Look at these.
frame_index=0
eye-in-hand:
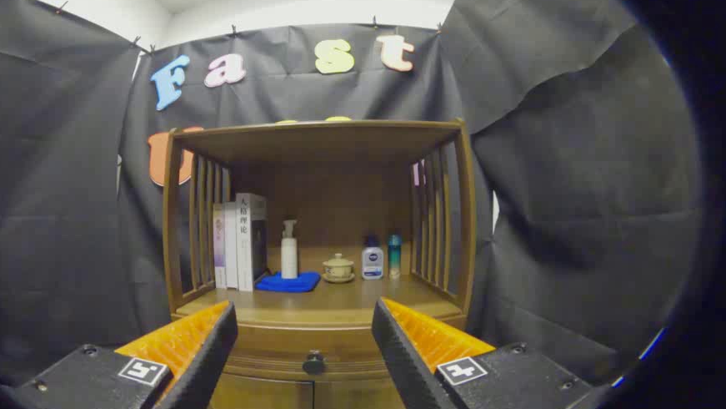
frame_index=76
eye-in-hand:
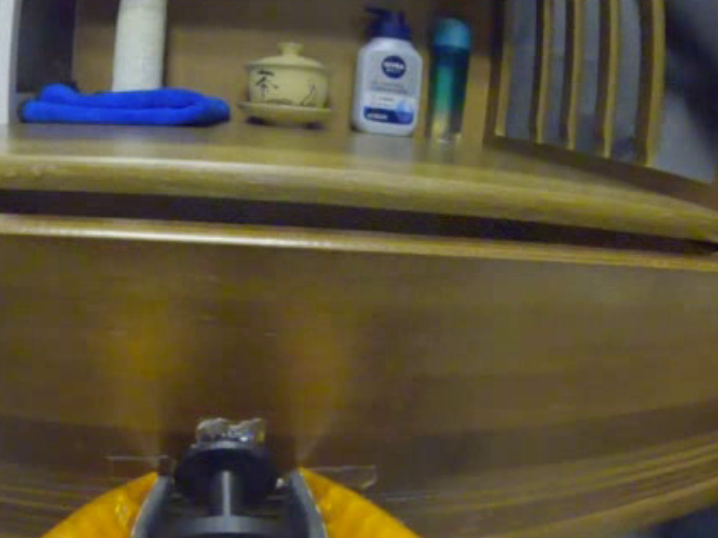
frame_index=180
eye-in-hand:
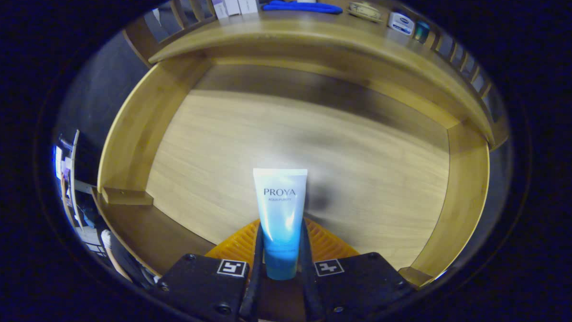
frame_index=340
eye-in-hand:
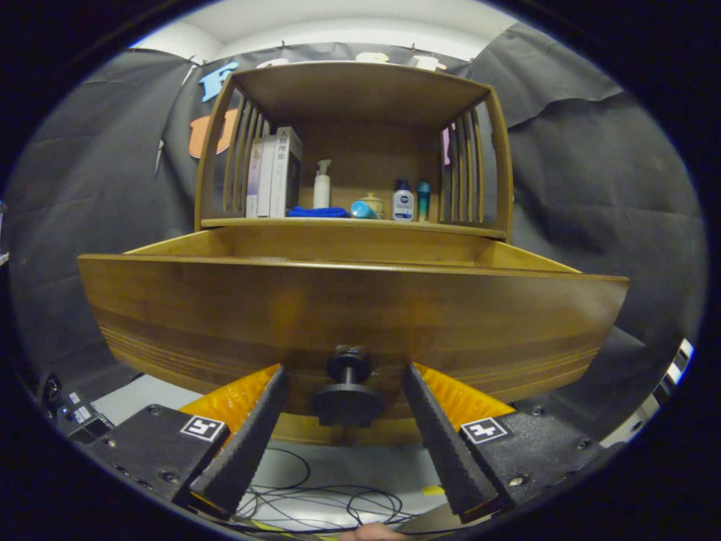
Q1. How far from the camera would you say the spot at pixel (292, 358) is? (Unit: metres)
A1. Measured from the camera, the spot at pixel (292, 358) is 0.142 m away.

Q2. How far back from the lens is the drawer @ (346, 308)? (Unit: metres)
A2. The drawer @ (346, 308) appears at a camera distance of 0.133 m.

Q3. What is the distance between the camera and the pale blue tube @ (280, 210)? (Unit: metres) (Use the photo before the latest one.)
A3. The camera is separated from the pale blue tube @ (280, 210) by 0.123 m.

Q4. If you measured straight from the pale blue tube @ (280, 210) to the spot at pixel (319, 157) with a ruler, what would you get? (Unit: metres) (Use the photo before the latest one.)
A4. The segment joining the pale blue tube @ (280, 210) and the spot at pixel (319, 157) has a length of 0.089 m.

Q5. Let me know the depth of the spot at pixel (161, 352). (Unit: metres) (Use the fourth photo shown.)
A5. The camera is separated from the spot at pixel (161, 352) by 0.141 m.

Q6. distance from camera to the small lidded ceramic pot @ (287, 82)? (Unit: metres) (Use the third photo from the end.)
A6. The small lidded ceramic pot @ (287, 82) lies at roughly 0.427 m from the camera.

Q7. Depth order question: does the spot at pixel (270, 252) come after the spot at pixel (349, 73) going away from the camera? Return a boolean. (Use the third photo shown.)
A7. False

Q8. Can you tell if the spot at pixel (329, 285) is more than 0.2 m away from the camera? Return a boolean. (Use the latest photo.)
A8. False

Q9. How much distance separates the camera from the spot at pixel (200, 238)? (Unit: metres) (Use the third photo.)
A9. The distance between the lens and the spot at pixel (200, 238) is 0.151 m.

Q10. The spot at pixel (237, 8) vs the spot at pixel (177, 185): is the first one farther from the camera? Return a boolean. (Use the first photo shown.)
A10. True

